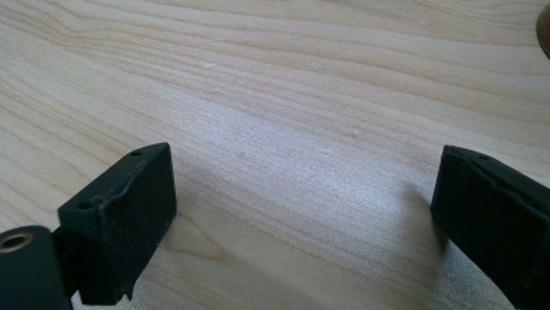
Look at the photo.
Input: Which sits in front relative to the camera, the spot at column 374, row 252 or the spot at column 167, row 36? Return JSON.
Output: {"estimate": "spot at column 374, row 252"}
Input: What depth would a depth sensor at the camera report for the spot at column 149, row 251 (cm)? Return JSON.
Output: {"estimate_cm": 7.5}
Input: Is the spot at column 492, row 217 set back farther from the camera than the spot at column 329, row 74? Return JSON.
Output: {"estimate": false}
